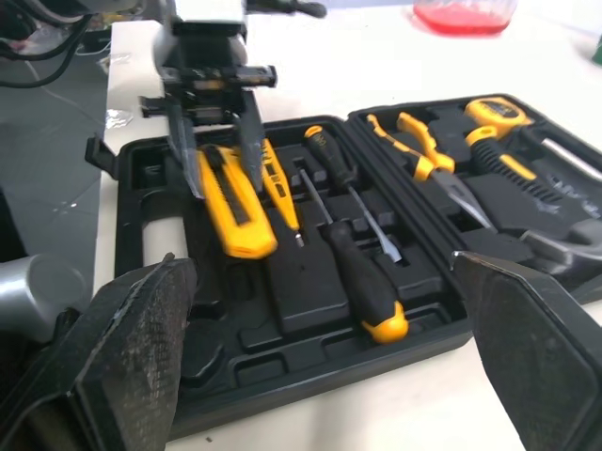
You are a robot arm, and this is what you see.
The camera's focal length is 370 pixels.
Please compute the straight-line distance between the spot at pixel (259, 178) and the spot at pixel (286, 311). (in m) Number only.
0.088

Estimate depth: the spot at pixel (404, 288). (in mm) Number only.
216

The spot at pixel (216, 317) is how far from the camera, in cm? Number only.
20.6

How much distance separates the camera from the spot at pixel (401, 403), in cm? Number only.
18.6

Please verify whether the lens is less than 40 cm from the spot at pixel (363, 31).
no

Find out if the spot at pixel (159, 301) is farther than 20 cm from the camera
no

